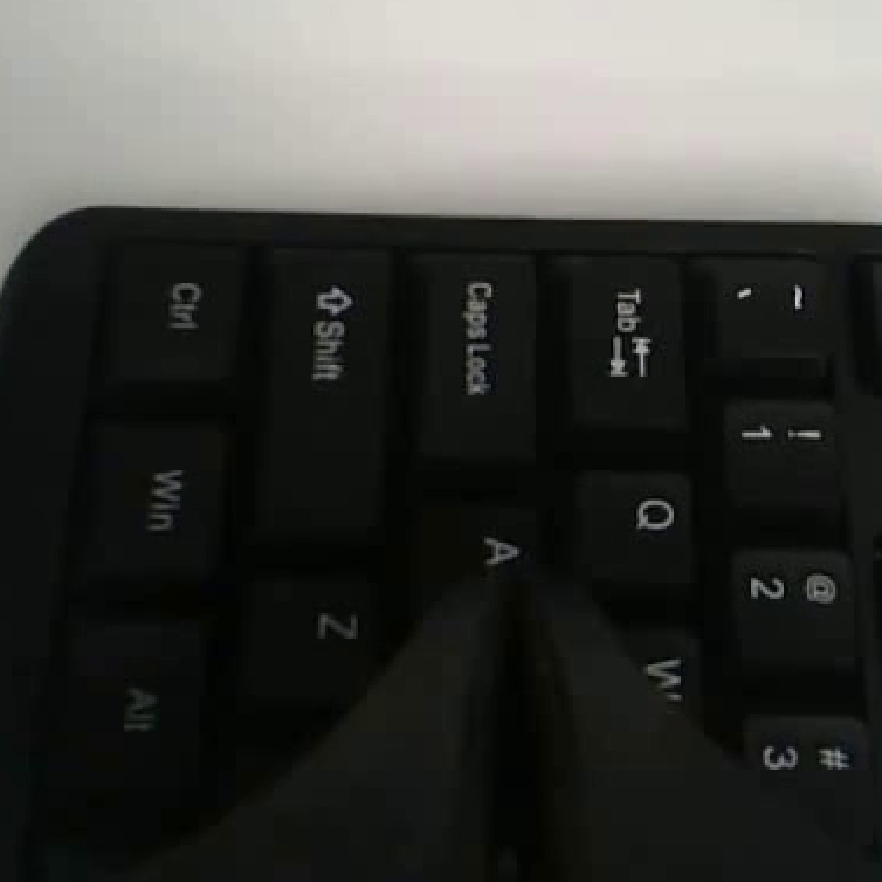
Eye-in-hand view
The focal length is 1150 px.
Which way should the end effector shift to line up with the keyboard at (338, 340), left or right? Answer: left
Determine if the end effector, advanced 6 cm along its pointing direction, would still be short of the keyboard at (338, 340). Yes or no? Answer: No.
